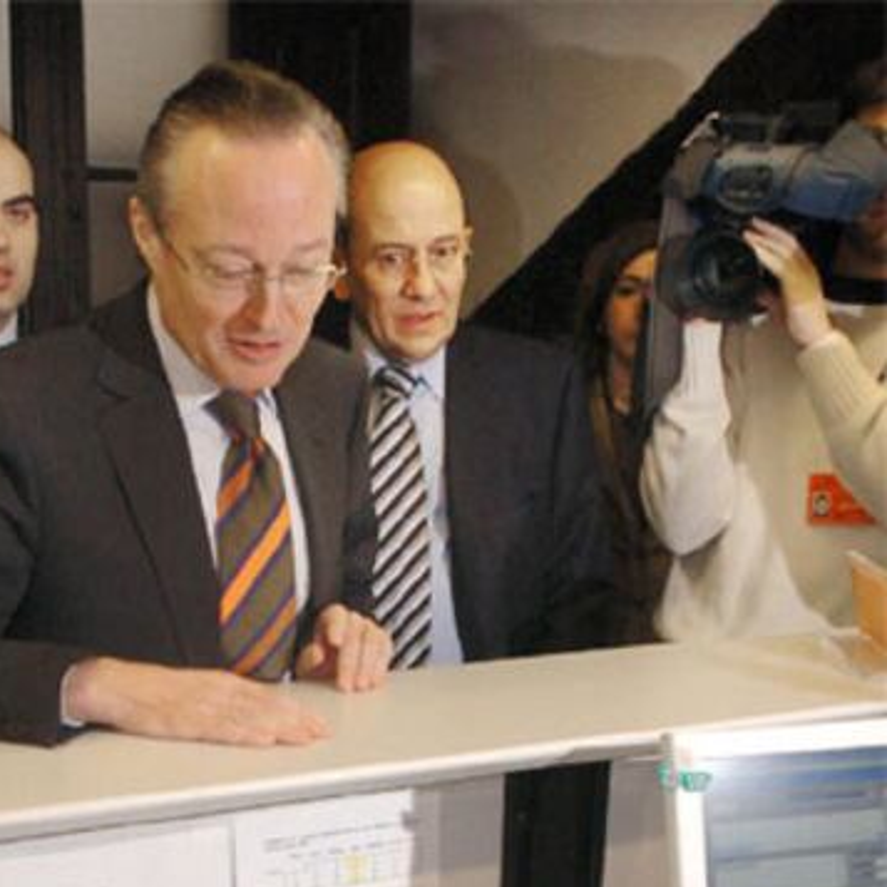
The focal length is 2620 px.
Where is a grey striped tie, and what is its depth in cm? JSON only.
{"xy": [401, 520], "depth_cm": 244.3}
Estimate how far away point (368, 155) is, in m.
2.301
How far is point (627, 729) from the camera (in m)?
1.973
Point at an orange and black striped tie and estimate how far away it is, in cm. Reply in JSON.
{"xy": [254, 547], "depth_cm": 235.8}
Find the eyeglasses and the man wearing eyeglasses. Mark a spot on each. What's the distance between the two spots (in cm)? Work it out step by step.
Eyeglasses: pixel (254, 277), depth ≈ 230.0 cm
Man wearing eyeglasses: pixel (470, 441), depth ≈ 246.6 cm
Offset in the image plane ≈ 23.3 cm
Depth offset = 246.6 − 230.0 = 16.6 cm
Distance = √(offset in the image plane² + depth offset²) = √(23.3² + 16.6²) = 28.6 cm
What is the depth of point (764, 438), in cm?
259.5
